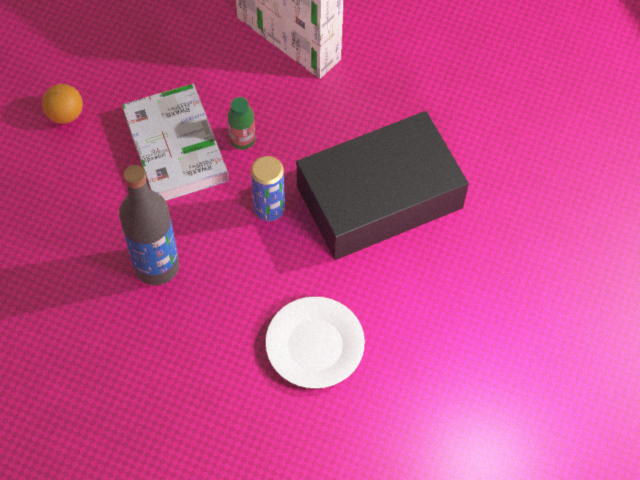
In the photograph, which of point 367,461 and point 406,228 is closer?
point 367,461

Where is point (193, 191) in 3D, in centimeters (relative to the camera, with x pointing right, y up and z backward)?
(-21.7, 8.3, -216.5)

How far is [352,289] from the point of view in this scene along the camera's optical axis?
2.084 meters

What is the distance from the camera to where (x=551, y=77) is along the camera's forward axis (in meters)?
2.280

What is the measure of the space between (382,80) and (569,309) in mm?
540

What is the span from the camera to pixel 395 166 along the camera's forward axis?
2090 millimetres

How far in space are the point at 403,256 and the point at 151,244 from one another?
432 mm

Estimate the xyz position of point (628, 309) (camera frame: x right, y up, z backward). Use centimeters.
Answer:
(50.7, -11.4, -207.1)

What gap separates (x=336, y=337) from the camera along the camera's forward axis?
6.692 feet

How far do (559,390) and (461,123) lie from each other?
51.7 centimetres

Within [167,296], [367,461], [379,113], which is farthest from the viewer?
[379,113]

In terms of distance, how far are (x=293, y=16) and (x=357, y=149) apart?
0.882 ft

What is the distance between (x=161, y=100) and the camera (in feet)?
7.257

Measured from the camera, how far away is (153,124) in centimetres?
218.9

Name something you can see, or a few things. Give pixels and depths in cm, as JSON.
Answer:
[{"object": "book", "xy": [175, 142], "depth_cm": 217.3}, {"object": "plate", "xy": [315, 342], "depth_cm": 203.5}]

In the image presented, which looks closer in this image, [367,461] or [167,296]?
[367,461]

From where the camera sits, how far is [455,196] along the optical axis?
209.9 cm

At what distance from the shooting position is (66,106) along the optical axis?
2.177 meters
